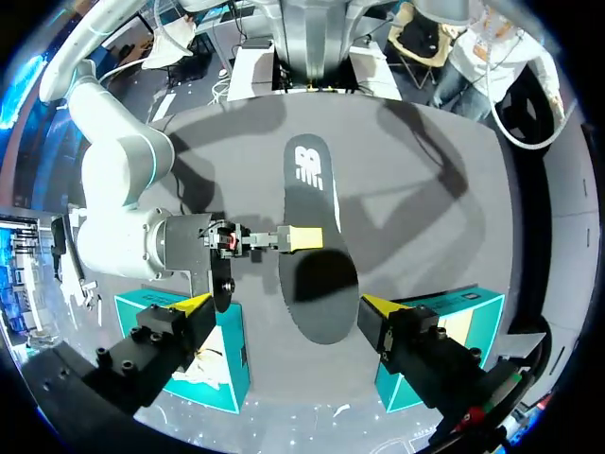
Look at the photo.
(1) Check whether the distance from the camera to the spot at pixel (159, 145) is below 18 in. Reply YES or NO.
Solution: YES
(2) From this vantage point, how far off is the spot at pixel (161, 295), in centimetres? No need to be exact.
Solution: 47 cm
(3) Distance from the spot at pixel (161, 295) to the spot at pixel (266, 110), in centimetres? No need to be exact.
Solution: 63 cm
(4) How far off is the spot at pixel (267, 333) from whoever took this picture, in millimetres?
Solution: 481 mm
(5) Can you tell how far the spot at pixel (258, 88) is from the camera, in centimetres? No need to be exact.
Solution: 76 cm
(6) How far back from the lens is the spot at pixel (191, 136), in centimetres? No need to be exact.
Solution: 53 cm
